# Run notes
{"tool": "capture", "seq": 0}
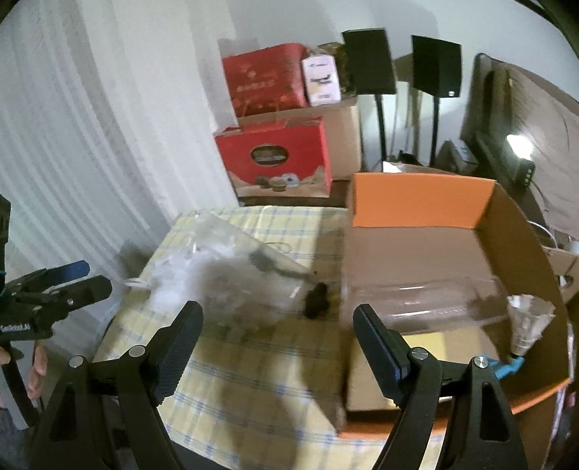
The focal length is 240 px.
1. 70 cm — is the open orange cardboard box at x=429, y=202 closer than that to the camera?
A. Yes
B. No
A.
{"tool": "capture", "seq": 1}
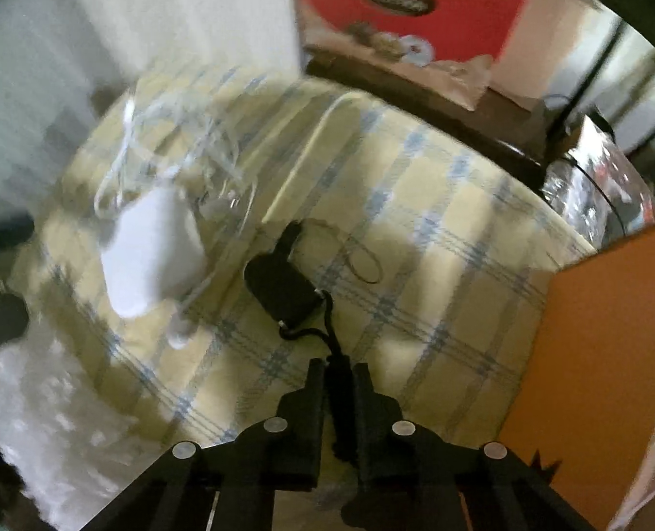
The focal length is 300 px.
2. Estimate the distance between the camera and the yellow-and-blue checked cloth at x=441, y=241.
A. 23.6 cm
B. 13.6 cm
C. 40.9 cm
B.
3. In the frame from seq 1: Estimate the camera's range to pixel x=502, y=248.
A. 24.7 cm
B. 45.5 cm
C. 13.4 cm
C.
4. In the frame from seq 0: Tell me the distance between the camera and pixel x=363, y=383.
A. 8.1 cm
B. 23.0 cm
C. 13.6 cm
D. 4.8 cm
C.
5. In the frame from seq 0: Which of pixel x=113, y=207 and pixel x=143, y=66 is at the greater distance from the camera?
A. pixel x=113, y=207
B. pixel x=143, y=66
A.
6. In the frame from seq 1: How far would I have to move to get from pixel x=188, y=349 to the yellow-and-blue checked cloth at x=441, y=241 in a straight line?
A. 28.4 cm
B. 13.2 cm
B.
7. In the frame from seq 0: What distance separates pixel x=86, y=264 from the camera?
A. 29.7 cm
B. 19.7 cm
B.
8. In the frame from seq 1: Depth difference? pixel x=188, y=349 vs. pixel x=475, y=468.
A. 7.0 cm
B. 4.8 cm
A.
